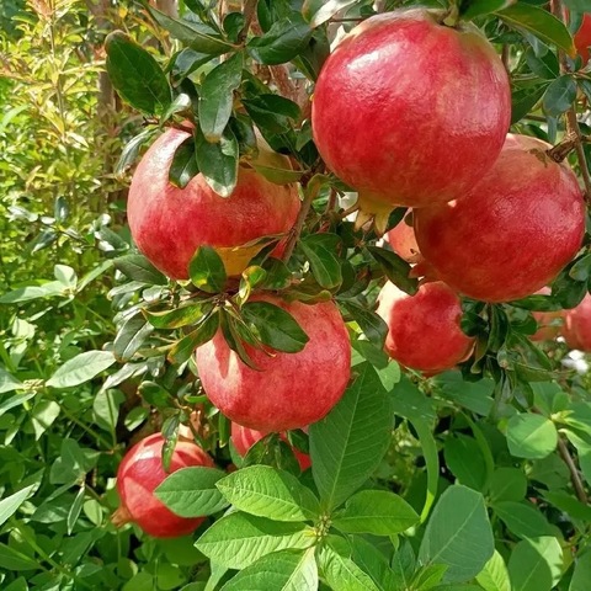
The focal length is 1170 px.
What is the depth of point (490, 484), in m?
1.001
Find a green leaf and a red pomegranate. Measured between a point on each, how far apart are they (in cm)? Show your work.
Green leaf: pixel (351, 437), depth ≈ 74.3 cm
Red pomegranate: pixel (410, 110), depth ≈ 54.8 cm
Offset in the image plane ≈ 17.8 cm
Depth offset = 74.3 - 54.8 = 19.5 cm
Total distance = sqrt(offset in the image plane^2 + depth offset^2) = sqrt(17.8^2 + 19.5^2) = 26.4 cm
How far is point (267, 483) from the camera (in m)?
0.697
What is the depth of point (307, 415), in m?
0.660
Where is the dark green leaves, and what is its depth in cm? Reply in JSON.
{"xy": [137, 75], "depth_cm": 60.5}
